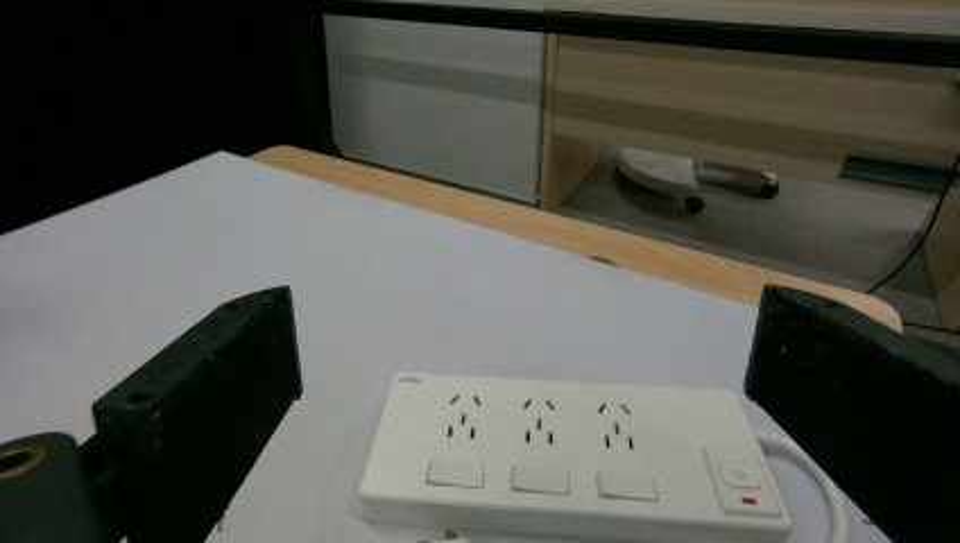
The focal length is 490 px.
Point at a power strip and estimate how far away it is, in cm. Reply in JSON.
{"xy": [578, 460], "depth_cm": 26.1}
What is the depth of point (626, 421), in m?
0.28
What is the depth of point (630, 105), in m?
1.39
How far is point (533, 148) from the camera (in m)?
1.58
